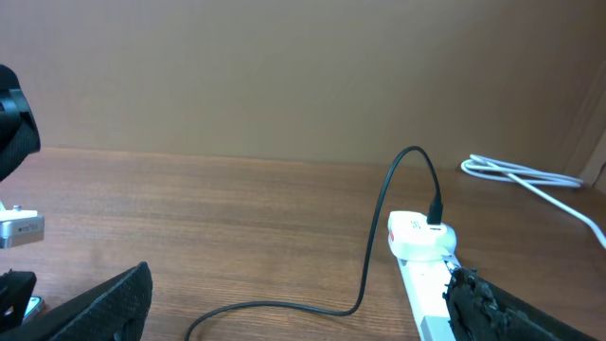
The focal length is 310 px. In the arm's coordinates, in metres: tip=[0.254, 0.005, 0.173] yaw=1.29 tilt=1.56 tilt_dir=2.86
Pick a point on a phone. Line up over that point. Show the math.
Phone: pixel (36, 307)
Where the gripper would land: below the image
Offset right in the image ~ -0.246 m
Offset up in the image ~ 0.134 m
Image right, in the arm's axes = (cos(yaw), sin(yaw)) = (cos(1.29), sin(1.29)) = (0.277, 0.961)
Image up, in the arm's axes = (-sin(yaw), cos(yaw)) = (-0.961, 0.277)
Move = offset right * image right + offset up * image up = -0.246 * (0.277, 0.961) + 0.134 * (-0.961, 0.277) = (-0.197, -0.199) m
Goal = tip + move = (0.254, 0.005) + (-0.197, -0.199) = (0.057, -0.194) m
Distance to move = sqrt((-0.197)**2 + (-0.199)**2) = 0.280 m
Lined up already (within 0.02 m)? 0.280 >= 0.02, so no
